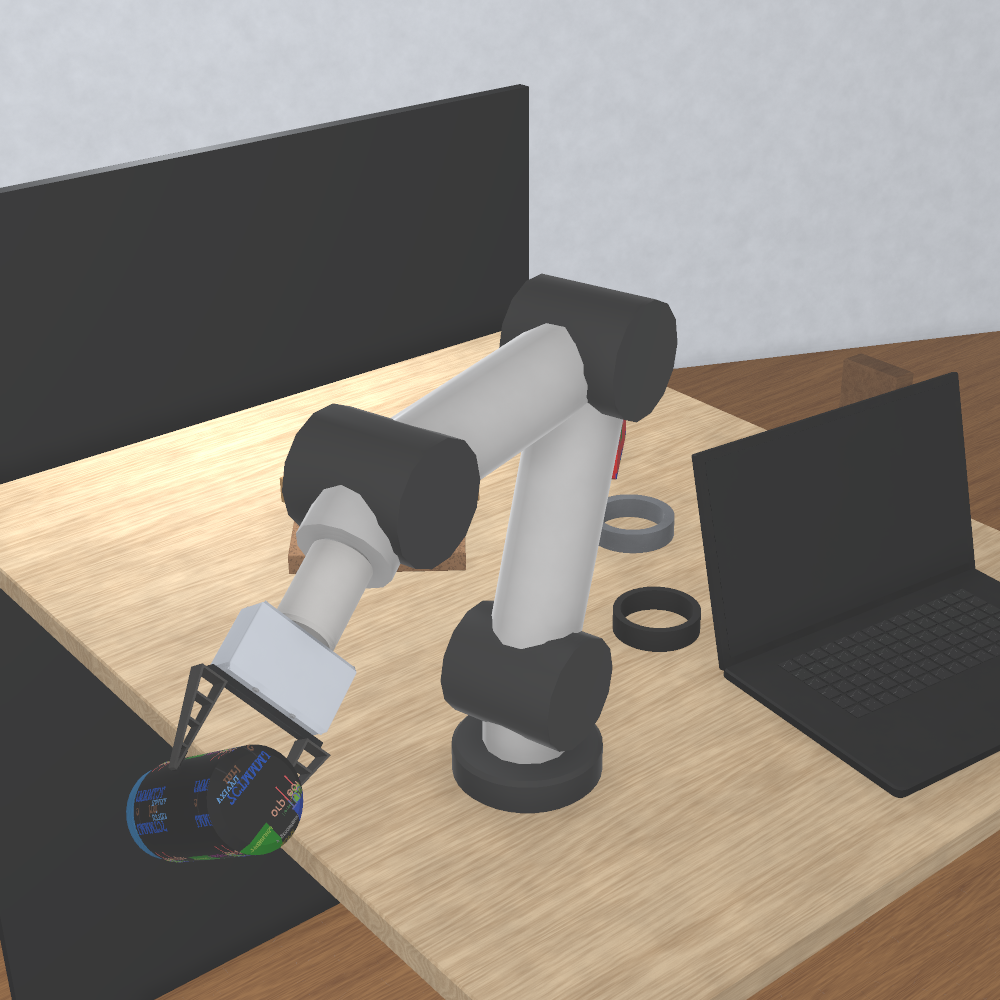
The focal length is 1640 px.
How far away from the viewer does the laptop at (858, 584) sit?
(A) 5.6 feet
(B) 11.0 feet
(C) 2.9 feet
Answer: (A) 5.6 feet
Need depth of the jar at (216, 805) from the camera.
(A) 3.5 feet
(B) 2.0 feet
Answer: (A) 3.5 feet
Find the distance between the surface at (826, 512) and the camera.
(A) 11.5 feet
(B) 5.5 feet
Answer: (B) 5.5 feet
Can you tell if the surface at (905, 735) is more than 3.2 feet away from the camera?
(A) Yes
(B) No
Answer: (A) Yes
Say the depth of the surface at (810, 487).
(A) 1.9 feet
(B) 2.7 feet
(C) 5.4 feet
(D) 3.8 feet
Answer: (C) 5.4 feet
What's nearer the camera in this picture, the surface at (877, 701) or the surface at (997, 518)?
(A) the surface at (997, 518)
(B) the surface at (877, 701)
Answer: (B) the surface at (877, 701)
depth from camera for the surface at (858, 720)
(A) 5.1 feet
(B) 2.9 feet
Answer: (A) 5.1 feet
distance from camera to the surface at (932, 774)?
(A) 8.7 feet
(B) 4.8 feet
Answer: (B) 4.8 feet
